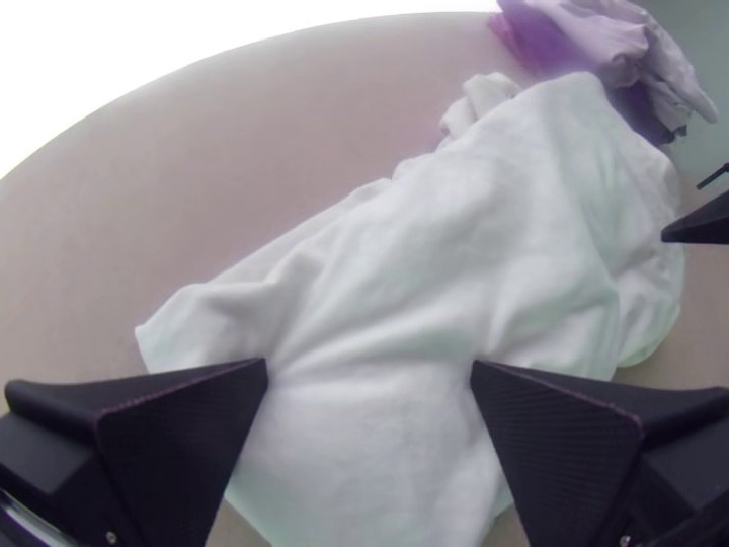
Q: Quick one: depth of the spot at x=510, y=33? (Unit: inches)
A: Looking through the camera, the spot at x=510, y=33 is about 11.0 in away.
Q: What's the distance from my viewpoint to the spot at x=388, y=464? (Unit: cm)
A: Relative to the camera, the spot at x=388, y=464 sits at a depth of 9.7 cm.
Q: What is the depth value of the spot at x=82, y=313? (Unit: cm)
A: The estimated depth of the spot at x=82, y=313 from the camera is 11.9 cm.
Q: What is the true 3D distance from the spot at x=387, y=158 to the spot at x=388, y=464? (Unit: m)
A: The estimated distance from the spot at x=388, y=464 to the spot at x=387, y=158 is 0.154 m.
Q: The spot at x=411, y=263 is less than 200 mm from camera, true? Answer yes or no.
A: yes
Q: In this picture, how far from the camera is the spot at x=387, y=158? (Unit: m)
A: Looking through the camera, the spot at x=387, y=158 is about 0.189 m away.
